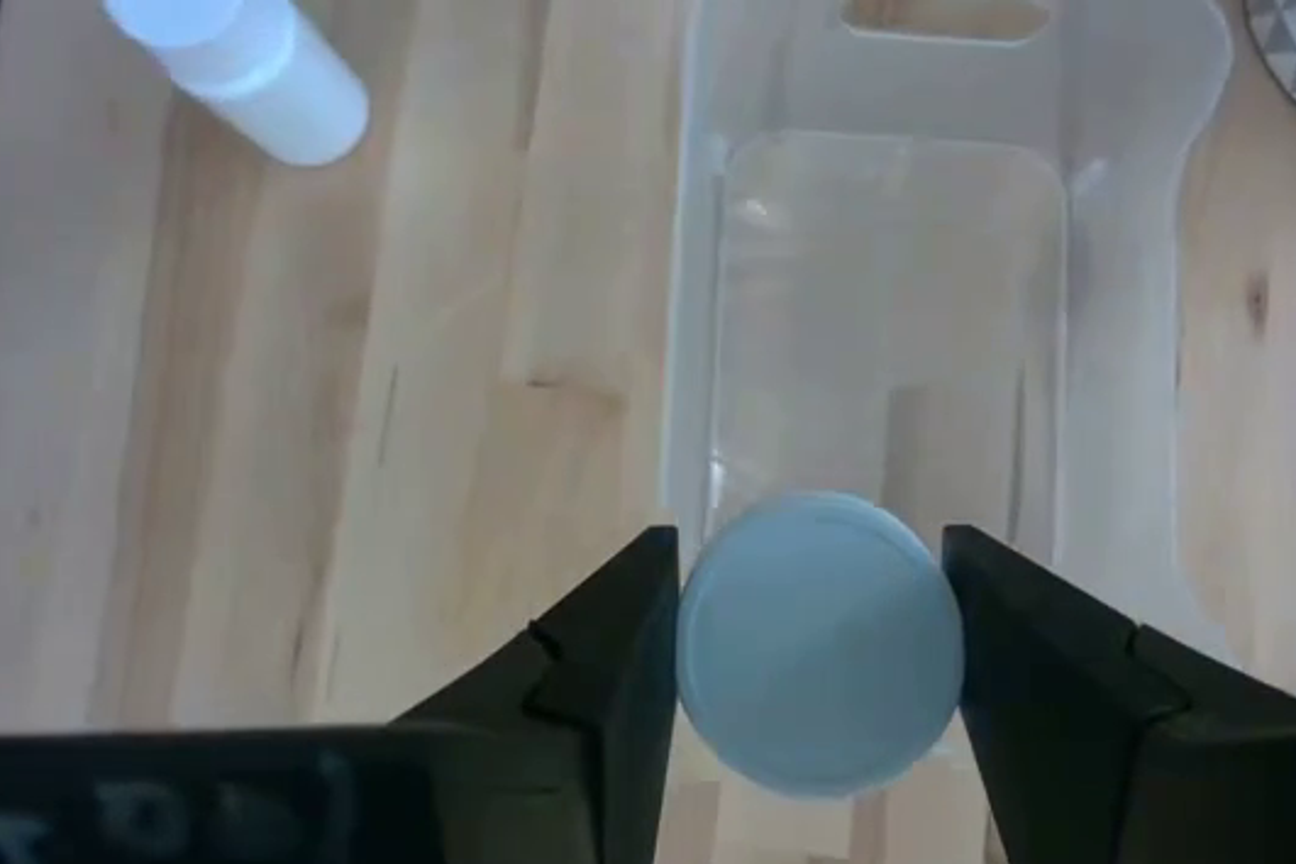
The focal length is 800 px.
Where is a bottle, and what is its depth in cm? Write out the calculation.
Position in the image: (816, 640)
Edge pixels: (821, 491), (821, 799)
Size in the image = 799 − 491 = 308 px
Physical size ≈ 3.6 cm
Distance from the camera = focal length × physical size ÷ size in the image = 800 × 3.6 ÷ 308 = 9.4 cm
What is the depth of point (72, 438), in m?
0.255
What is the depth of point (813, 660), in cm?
9.2
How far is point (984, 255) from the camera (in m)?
0.275
